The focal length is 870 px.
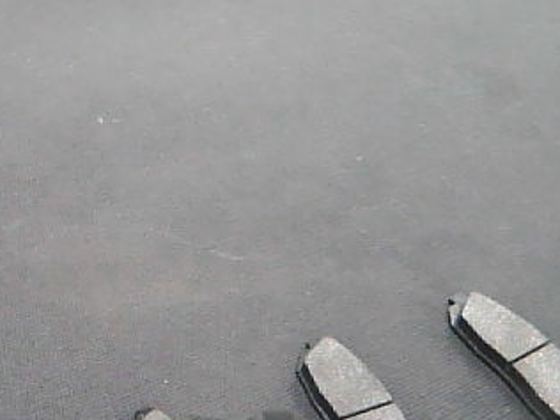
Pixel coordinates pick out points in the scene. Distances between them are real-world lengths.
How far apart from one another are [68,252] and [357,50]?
329mm

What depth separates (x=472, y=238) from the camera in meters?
0.558

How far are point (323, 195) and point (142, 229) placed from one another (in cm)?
12.3

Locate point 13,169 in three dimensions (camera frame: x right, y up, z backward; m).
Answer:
(-0.165, 0.025, -0.535)

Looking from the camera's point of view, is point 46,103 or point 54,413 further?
point 46,103

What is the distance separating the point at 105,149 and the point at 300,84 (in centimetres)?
17.2

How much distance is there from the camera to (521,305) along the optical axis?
517 mm

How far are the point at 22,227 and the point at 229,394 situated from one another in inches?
6.38

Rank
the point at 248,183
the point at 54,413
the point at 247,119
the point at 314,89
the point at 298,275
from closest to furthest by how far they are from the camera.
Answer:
the point at 54,413, the point at 298,275, the point at 248,183, the point at 247,119, the point at 314,89

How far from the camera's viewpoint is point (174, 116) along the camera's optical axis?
0.606 m

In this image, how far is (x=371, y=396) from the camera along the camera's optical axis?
43.4 cm

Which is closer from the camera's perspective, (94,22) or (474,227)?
(474,227)

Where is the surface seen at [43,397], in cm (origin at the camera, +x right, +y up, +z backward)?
(-11.4, -9.1, -41.3)

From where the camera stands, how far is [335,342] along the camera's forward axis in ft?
1.498

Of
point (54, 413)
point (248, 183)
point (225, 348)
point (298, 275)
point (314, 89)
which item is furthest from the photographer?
point (314, 89)

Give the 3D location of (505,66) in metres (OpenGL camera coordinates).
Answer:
(0.184, 0.116, -0.733)

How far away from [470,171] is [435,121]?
0.192 feet

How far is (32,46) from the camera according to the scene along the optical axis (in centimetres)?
64.3

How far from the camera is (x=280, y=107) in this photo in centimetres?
63.5

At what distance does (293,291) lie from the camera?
19.54 inches

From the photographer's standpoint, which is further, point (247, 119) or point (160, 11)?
point (160, 11)

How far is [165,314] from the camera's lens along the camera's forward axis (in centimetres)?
46.7

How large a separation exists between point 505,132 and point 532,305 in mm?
180
